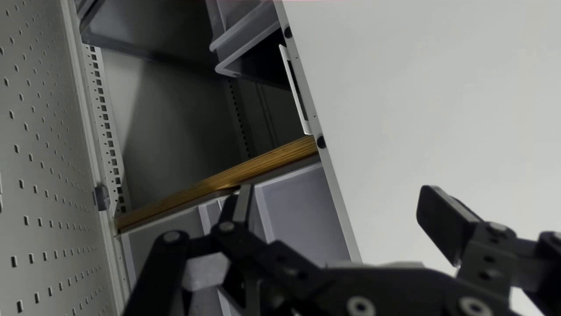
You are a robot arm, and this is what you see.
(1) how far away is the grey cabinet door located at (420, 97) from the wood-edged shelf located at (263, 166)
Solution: It's about 23.7 centimetres.
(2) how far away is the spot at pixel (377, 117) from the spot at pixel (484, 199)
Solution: It's about 11.7 centimetres.
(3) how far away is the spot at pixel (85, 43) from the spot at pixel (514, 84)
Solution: It's about 96.8 centimetres.
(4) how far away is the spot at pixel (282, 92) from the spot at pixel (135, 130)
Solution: It's about 56.3 centimetres.
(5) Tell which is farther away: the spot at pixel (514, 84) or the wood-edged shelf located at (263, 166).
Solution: That would be the wood-edged shelf located at (263, 166).
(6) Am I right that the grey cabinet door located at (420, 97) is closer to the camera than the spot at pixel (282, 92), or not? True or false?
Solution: True.
